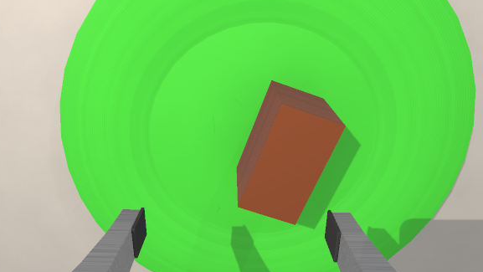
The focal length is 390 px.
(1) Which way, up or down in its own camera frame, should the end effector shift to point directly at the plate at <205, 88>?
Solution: up
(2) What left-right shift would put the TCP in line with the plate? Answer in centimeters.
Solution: left by 2.0cm
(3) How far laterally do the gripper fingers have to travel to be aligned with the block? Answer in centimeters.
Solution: right by 2.7cm
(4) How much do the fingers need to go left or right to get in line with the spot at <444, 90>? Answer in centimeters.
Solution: right by 12.4cm
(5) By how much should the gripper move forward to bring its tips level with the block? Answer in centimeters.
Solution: 6.5cm
